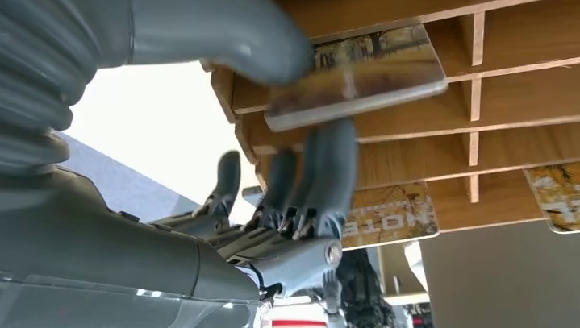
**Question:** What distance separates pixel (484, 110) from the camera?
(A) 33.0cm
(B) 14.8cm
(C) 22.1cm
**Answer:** (B) 14.8cm

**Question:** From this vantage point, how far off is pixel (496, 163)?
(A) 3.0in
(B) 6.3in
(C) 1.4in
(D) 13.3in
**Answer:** (B) 6.3in

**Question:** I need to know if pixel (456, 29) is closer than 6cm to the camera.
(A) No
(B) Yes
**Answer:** (A) No

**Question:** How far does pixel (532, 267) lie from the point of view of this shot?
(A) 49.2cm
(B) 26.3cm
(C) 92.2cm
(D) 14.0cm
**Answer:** (B) 26.3cm

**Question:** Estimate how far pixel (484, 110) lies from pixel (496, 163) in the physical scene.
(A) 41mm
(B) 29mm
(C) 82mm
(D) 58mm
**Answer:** (B) 29mm

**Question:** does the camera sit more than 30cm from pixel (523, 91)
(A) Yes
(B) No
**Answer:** (B) No

